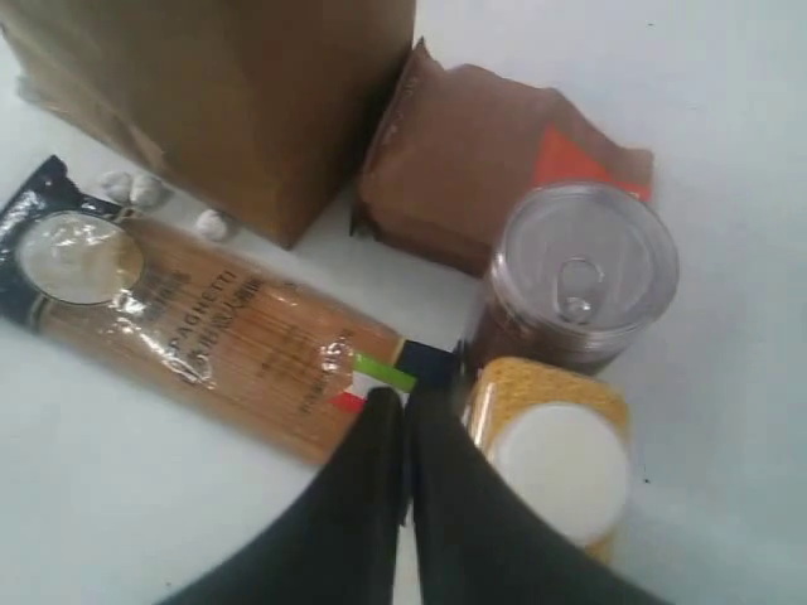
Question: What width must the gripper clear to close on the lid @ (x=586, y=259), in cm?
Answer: 7.4 cm.

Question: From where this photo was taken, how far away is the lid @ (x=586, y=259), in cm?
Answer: 25.5 cm.

